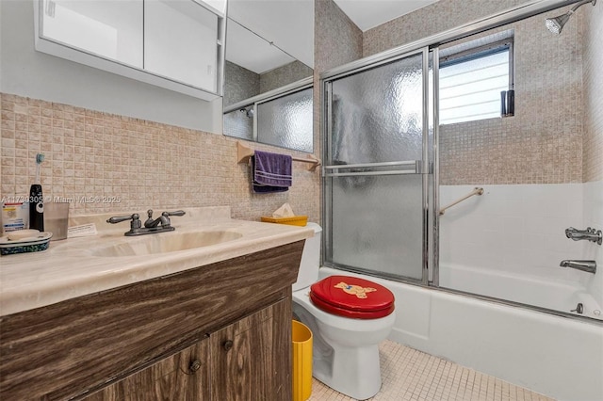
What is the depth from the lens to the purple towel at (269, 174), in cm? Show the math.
Edges: (271, 152), (271, 192)
Actual size across the line of sight ~ 22.7 cm
Size in pixels = 192 - 152 = 40 px
Focal length ~ 260 px
Depth = focal length * actual size / size in pixels = 260 * 22.7 / 40 = 147.6 cm
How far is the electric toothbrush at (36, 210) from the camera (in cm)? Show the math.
Edges: (36, 184), (36, 229)
Actual size across the line of sight ~ 12.2 cm
Size in pixels = 229 - 184 = 45 px
Depth = focal length * actual size / size in pixels = 260 * 12.2 / 45 = 70.5 cm
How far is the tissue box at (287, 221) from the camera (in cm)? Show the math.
Edges: (260, 220), (307, 220)
Actual size across the line of sight ~ 26.9 cm
Size in pixels = 307 - 260 = 47 px
Depth = focal length * actual size / size in pixels = 260 * 26.9 / 47 = 148.8 cm
